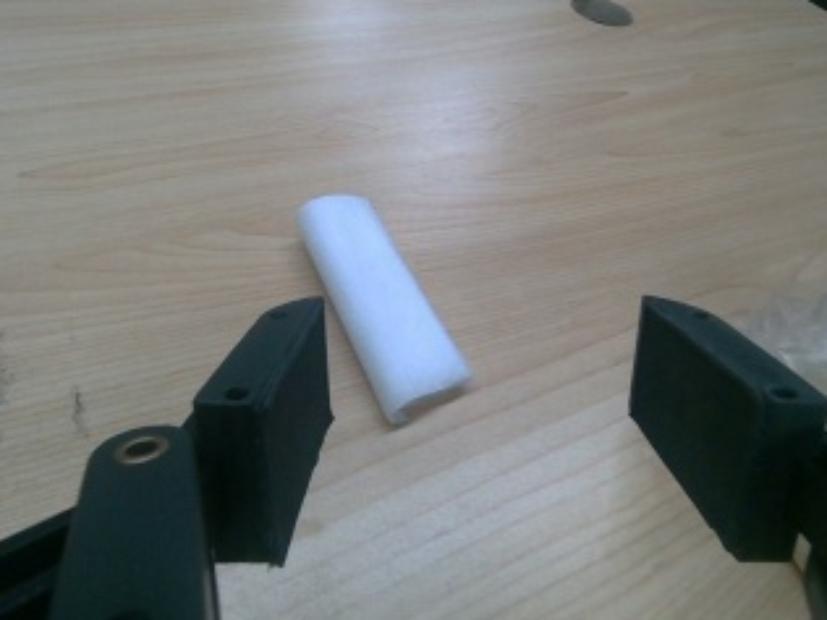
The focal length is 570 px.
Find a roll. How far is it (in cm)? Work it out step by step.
Pixel: (383, 307)
Edge pixels: (342, 320), (416, 282)
Apparent span = √((416 - 342)² + (320 - 282)²) = 83 px
Actual span ≈ 3.0 cm
Depth = focal length × actual span / apparent span = 570 × 3.0 / 83 = 20.6 cm
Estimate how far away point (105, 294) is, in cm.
20.2
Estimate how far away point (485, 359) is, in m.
0.210
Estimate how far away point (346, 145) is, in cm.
27.6
